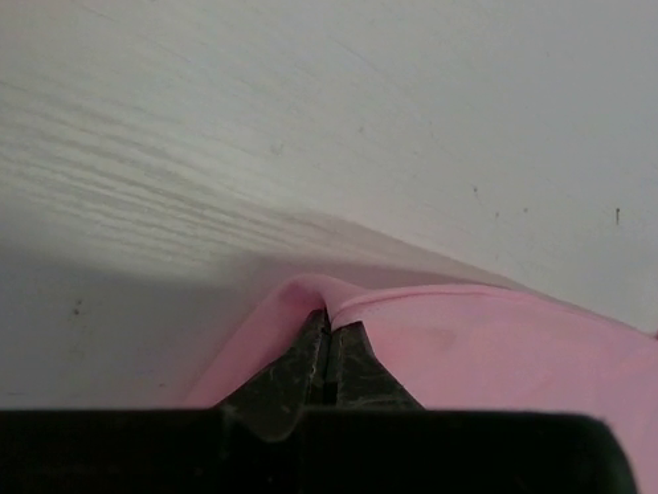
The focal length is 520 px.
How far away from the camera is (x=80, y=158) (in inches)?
4.97

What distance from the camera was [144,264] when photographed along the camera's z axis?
0.14 meters

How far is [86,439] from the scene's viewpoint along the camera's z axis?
34 mm

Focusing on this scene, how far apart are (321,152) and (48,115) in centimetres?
7.5

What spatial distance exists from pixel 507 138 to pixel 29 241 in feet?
0.58

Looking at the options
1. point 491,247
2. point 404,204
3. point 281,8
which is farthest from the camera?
point 491,247

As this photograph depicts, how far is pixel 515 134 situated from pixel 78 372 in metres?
0.18

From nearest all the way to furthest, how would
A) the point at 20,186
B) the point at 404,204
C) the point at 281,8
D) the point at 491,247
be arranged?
1. the point at 20,186
2. the point at 281,8
3. the point at 404,204
4. the point at 491,247

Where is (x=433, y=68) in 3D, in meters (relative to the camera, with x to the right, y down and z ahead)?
(0.038, -0.064, 0.187)

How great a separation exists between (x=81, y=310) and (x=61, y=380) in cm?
1.8

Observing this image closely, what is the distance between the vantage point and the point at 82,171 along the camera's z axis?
12.7 centimetres

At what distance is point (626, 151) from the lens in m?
0.28

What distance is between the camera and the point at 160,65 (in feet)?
0.44

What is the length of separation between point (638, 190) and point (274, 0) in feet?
0.81

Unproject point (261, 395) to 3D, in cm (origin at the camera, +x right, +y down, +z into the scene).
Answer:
(-1.1, 2.5, 8.6)

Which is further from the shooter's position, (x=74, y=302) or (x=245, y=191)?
(x=245, y=191)

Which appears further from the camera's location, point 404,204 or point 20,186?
point 404,204

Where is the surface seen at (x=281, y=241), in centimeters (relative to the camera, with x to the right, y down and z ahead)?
(-1.4, -0.1, 16.1)

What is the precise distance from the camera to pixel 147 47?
13.1 centimetres

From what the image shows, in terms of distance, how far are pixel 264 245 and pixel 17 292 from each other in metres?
0.06

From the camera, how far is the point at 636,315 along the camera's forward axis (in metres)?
0.32

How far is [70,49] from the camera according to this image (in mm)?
122
